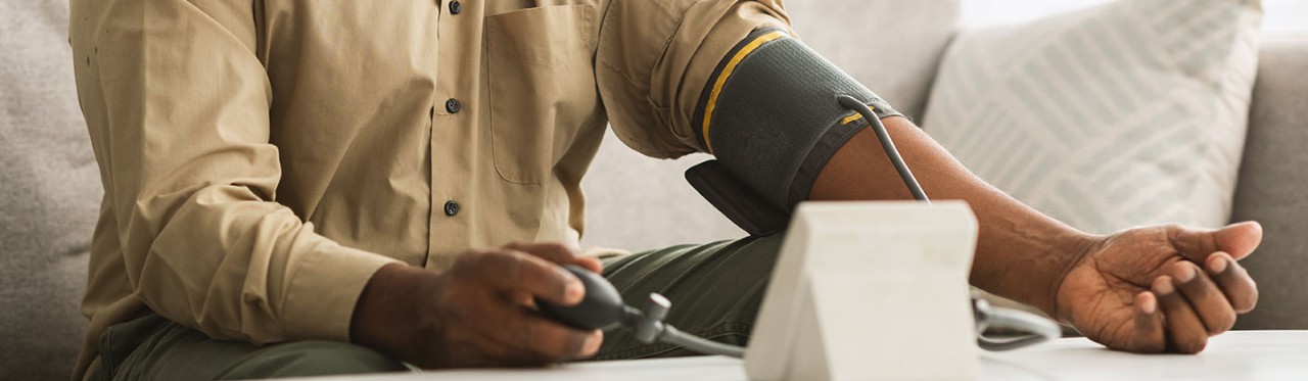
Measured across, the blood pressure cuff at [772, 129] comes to 0.4 ft.
